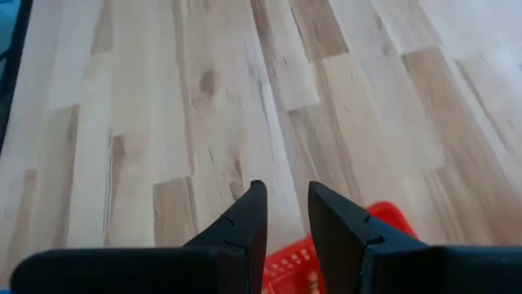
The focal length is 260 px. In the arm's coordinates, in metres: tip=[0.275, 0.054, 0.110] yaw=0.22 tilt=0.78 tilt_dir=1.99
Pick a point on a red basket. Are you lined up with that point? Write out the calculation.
Red basket: at (292, 264)
Where the gripper would land if it went straight down: (306, 225)
Gap right in the image: about -0.012 m
Gap up in the image: about -0.029 m
Image right, in the arm's axes = (cos(yaw), sin(yaw)) = (cos(0.22), sin(0.22)) = (0.976, 0.218)
Image up, in the arm's axes = (-sin(yaw), cos(yaw)) = (-0.218, 0.976)
Move = gap right * image right + gap up * image up = -0.012 * (0.976, 0.218) + (-0.029) * (-0.218, 0.976) = (-0.005, -0.031) m
Target = tip + move = (0.275, 0.054) + (-0.005, -0.031) = (0.270, 0.023) m
Length of the move = sqrt((-0.005)^2 + (-0.031)^2) = 0.031 m
Lined up (within 0.02 m)? 0.031 >= 0.02, so no
